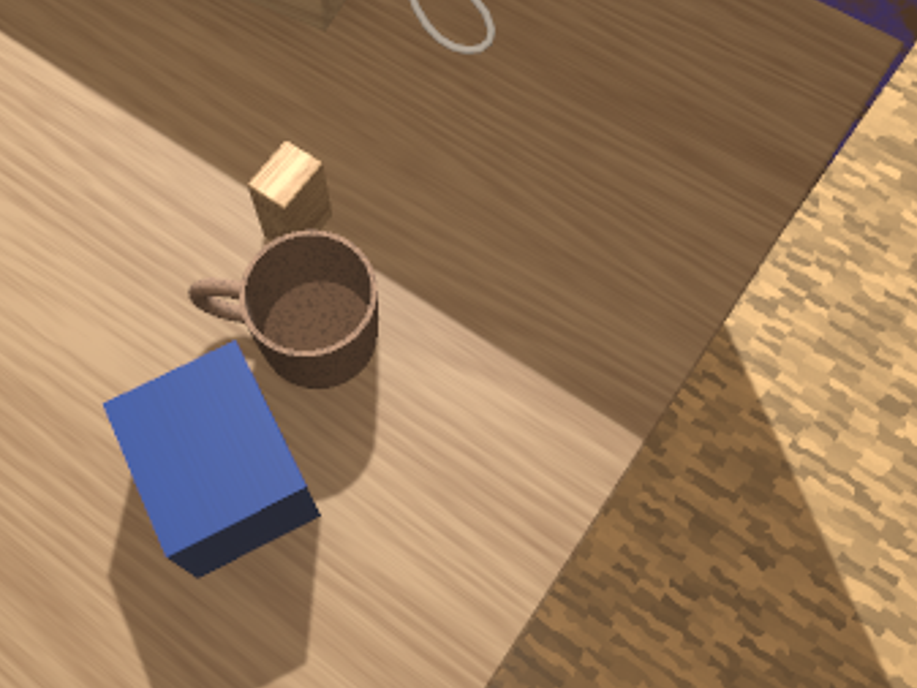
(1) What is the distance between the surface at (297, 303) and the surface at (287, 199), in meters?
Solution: 0.07
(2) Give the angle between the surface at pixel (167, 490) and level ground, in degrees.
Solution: 0
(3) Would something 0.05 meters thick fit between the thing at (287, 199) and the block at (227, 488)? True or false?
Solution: True.
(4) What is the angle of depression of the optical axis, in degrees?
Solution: 69
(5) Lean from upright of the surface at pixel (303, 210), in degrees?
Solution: 1
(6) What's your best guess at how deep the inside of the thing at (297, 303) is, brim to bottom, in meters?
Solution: 0.05
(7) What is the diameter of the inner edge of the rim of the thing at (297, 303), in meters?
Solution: 0.07
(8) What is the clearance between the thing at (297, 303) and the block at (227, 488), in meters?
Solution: 0.01
